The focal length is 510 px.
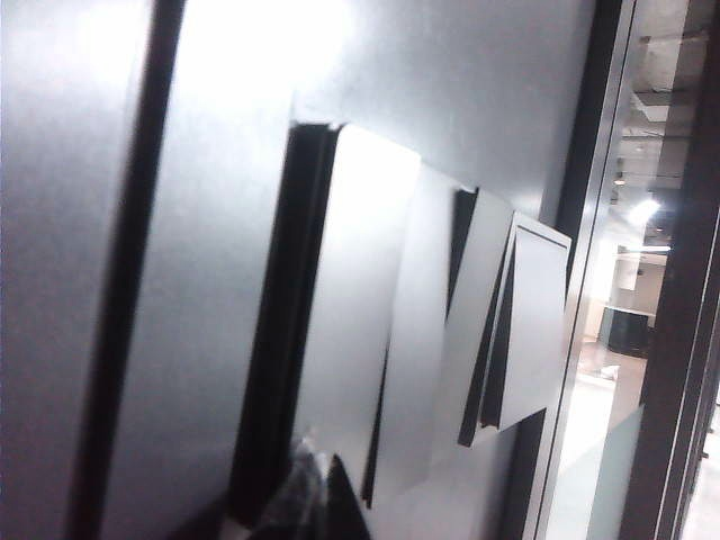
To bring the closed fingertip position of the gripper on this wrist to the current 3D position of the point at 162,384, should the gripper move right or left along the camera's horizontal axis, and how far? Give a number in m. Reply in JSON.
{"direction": "left", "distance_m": 0.024}

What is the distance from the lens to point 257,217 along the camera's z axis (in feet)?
0.310

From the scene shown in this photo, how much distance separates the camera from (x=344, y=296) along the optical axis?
110 millimetres

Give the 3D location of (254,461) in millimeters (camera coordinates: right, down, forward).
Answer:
(-22, 37, 99)

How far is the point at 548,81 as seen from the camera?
0.753 ft

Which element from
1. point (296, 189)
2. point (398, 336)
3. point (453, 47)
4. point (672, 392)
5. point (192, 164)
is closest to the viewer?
point (192, 164)

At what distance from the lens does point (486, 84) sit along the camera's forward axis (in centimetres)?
18.1

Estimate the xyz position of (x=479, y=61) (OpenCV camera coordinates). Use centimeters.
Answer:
(3.8, -7.2, 17.5)

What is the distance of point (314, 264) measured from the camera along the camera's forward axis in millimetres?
102

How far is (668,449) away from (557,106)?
4.472 feet

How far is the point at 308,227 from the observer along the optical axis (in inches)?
4.07

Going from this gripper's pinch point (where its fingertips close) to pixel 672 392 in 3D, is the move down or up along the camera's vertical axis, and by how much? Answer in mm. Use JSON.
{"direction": "down", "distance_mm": 269}

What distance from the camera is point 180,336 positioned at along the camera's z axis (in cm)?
8.4

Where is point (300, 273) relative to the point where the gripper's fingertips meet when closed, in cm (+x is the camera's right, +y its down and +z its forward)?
(-0.5, -3.7, 0.8)

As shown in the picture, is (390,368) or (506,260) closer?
(390,368)

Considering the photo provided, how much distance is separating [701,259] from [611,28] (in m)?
1.250

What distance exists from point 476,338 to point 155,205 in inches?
4.76

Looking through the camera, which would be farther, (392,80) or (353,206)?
(392,80)

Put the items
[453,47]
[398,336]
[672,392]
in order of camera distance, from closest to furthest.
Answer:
[398,336] → [453,47] → [672,392]

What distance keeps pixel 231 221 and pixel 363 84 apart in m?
0.058

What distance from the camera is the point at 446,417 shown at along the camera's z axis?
164mm

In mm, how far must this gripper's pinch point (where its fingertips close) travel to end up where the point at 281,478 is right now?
8

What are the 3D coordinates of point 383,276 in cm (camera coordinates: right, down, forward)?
(0.3, 0.1, 12.1)

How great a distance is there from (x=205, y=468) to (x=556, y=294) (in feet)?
0.614

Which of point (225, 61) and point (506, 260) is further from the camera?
point (506, 260)

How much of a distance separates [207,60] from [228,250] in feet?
0.102

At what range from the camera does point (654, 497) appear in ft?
4.306
